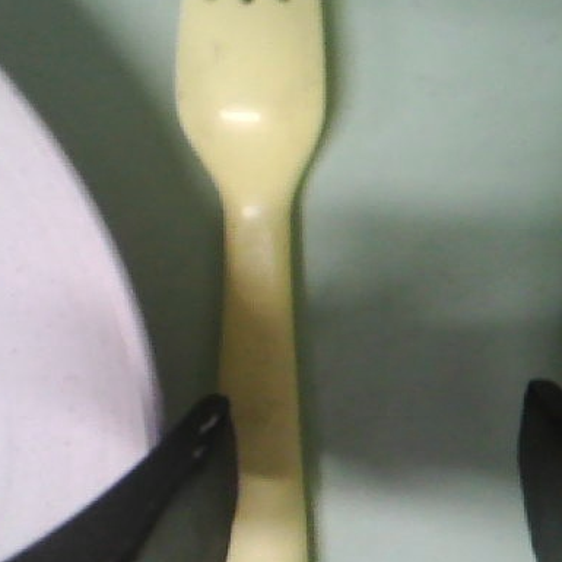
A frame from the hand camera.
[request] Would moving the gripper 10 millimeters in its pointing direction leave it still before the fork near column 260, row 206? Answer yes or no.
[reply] Yes.
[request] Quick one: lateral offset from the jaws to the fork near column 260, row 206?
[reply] That's 23 millimeters left.
